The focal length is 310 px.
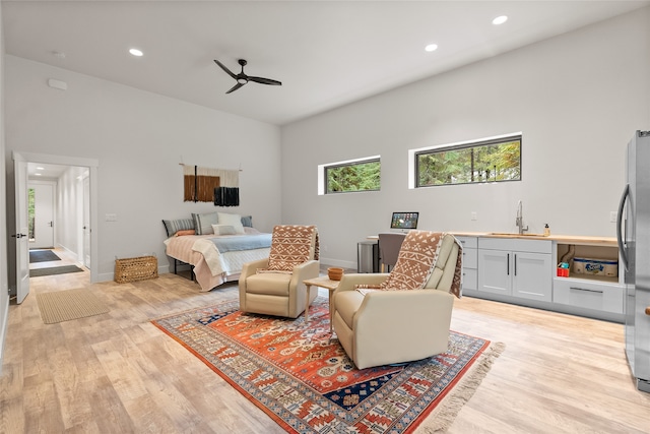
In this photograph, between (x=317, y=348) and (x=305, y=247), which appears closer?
(x=317, y=348)

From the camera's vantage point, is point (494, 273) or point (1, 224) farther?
point (494, 273)

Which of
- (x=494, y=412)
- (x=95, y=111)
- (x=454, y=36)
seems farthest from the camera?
(x=95, y=111)

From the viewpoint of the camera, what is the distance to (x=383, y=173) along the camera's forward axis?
545cm

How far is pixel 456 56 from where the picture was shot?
13.6 feet

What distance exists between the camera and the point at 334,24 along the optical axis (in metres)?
3.47

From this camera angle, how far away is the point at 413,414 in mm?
1702

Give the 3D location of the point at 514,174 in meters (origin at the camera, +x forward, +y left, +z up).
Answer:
(4.15, -2.55, 0.57)

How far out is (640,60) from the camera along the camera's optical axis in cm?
321

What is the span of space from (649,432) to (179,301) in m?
4.18

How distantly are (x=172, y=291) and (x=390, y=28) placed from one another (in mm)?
4402

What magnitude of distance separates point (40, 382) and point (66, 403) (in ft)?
1.35

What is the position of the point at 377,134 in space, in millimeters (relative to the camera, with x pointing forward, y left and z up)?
(5539, -939, 1477)

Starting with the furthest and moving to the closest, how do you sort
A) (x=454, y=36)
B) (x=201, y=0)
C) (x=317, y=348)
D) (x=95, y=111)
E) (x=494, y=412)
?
(x=95, y=111)
(x=454, y=36)
(x=201, y=0)
(x=317, y=348)
(x=494, y=412)

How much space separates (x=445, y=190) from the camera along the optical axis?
4.68m

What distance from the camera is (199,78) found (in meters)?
4.87

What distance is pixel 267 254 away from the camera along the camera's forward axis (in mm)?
4953

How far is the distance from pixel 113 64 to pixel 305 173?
382 centimetres

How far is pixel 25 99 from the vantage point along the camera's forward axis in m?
4.36

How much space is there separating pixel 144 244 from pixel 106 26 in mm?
3362

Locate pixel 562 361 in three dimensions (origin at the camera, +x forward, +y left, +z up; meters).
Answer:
(2.30, -1.77, -1.08)

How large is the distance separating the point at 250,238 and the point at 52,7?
345cm

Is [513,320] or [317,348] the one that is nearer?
[317,348]
